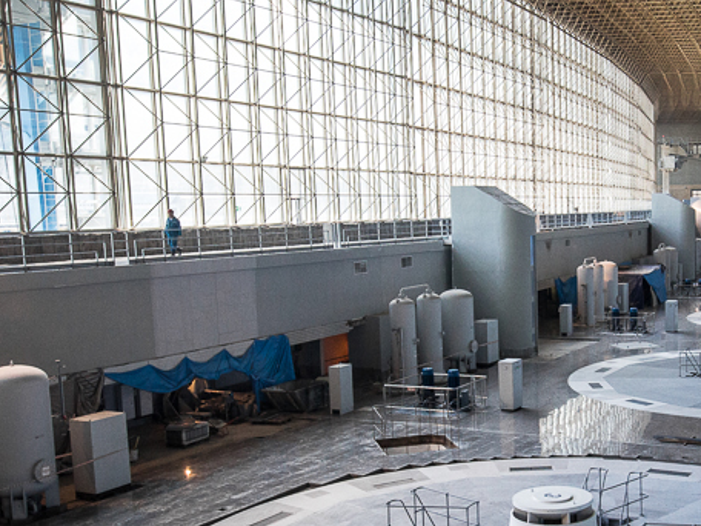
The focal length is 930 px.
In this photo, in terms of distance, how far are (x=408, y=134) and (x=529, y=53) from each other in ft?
58.8

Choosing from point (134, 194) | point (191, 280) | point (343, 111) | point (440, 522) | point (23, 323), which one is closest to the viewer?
point (440, 522)

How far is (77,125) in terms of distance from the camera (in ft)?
90.7

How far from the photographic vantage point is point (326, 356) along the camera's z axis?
31218 millimetres

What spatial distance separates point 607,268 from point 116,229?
24890 mm

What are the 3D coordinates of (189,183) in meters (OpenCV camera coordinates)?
(-4.81, -2.38, 30.49)

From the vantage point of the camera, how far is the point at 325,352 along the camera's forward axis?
3120 cm

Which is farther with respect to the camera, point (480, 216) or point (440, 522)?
point (480, 216)

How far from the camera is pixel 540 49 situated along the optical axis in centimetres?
5724

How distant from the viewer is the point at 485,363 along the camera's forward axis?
3179 cm

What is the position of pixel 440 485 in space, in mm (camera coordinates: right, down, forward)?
(1744, 4345, 17962)

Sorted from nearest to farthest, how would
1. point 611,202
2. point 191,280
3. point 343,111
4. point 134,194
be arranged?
point 191,280
point 134,194
point 343,111
point 611,202

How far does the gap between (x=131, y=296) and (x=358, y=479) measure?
7340 millimetres

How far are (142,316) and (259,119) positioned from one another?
11.8m

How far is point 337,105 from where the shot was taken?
3697cm

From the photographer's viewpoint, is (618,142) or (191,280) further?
(618,142)

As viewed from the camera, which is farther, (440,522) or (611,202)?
(611,202)

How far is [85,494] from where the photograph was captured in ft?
62.6

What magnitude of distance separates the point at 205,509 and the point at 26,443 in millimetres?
3409

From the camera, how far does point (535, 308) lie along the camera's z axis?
33.9 metres

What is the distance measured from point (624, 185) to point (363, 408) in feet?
188

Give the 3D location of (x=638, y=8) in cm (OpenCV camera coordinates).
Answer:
(1958, -1734, 6263)

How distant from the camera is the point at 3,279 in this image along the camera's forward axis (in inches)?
794
